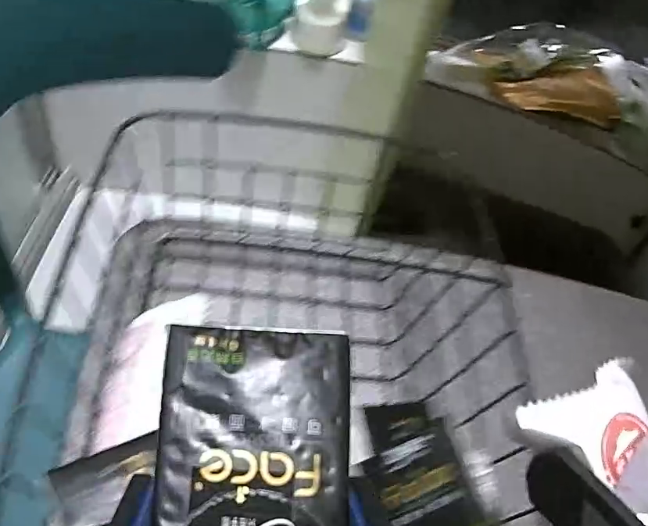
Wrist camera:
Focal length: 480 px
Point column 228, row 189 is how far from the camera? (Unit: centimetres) Point column 228, row 189 sits 85.8 centimetres from the camera.
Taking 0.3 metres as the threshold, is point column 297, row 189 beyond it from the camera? yes
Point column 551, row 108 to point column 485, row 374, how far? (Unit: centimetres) The direct distance between point column 551, row 108 and point column 485, row 374 works out to 69.5 centimetres.
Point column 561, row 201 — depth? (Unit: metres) The distance between the lens and point column 561, row 201 is 0.913 metres.
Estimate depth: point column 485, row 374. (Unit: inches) The camera sees point column 485, row 374 at a depth of 12.7 inches.
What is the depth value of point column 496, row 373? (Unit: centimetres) Point column 496, row 373 appears at a camera distance of 32.4 centimetres.
